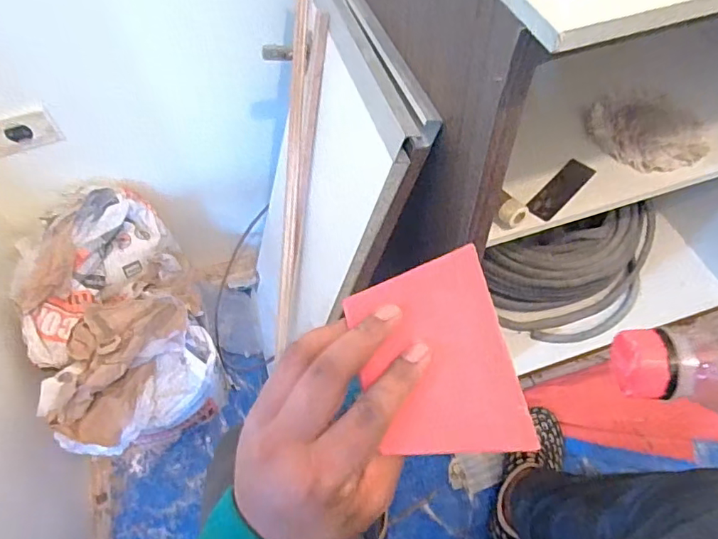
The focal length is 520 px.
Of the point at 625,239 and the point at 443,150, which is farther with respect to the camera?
the point at 625,239

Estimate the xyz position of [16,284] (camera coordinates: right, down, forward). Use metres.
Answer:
(-0.584, 0.026, 0.886)

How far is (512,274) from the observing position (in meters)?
1.010

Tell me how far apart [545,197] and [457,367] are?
0.560 m

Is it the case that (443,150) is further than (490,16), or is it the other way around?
(443,150)

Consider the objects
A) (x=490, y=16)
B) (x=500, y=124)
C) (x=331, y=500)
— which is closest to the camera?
(x=331, y=500)

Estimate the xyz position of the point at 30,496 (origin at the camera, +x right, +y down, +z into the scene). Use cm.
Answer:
(-51.0, 35.3, 80.8)

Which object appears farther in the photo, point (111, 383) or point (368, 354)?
point (111, 383)

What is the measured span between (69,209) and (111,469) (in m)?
0.515

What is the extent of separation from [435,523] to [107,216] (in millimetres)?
830

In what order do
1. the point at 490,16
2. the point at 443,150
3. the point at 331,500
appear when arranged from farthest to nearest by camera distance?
the point at 443,150 > the point at 490,16 > the point at 331,500

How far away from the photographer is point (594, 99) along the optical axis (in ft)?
2.804

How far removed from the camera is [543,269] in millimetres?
1025

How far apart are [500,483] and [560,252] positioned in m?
0.460

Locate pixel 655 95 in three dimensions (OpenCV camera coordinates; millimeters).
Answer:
(497, -292, 871)

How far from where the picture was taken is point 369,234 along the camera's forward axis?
63.1 centimetres

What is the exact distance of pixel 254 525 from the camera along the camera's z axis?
266mm

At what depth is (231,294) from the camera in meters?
1.153

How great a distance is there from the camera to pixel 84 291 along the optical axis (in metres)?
0.930

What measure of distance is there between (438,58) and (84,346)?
749mm

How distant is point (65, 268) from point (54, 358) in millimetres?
156

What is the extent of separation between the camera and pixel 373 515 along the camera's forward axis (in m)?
0.264

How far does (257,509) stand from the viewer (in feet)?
0.864
